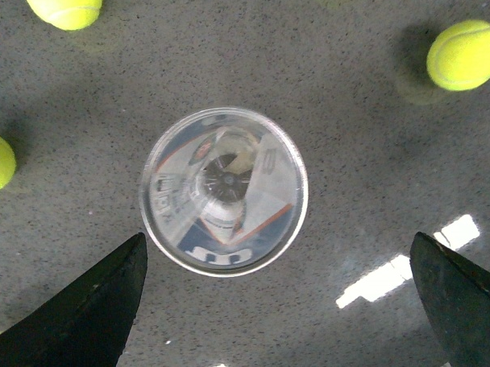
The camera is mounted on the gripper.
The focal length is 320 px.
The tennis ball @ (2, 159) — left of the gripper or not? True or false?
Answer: true
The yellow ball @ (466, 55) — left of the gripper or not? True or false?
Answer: false
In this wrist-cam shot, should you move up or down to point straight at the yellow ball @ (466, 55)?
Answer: Direction: up.
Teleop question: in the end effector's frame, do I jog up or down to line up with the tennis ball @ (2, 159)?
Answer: Go down.
